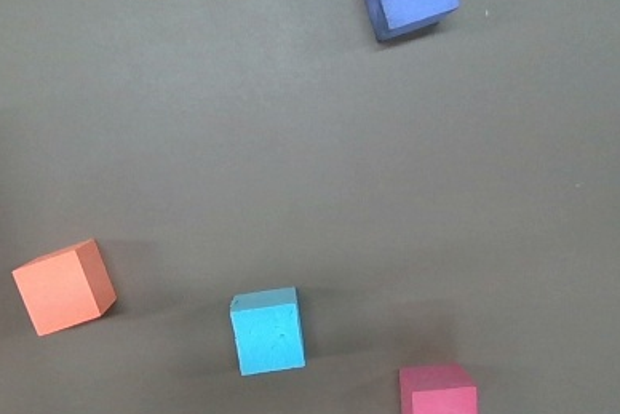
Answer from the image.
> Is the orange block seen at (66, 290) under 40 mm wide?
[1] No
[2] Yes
1
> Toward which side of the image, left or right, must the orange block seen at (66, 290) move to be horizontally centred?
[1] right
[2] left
1
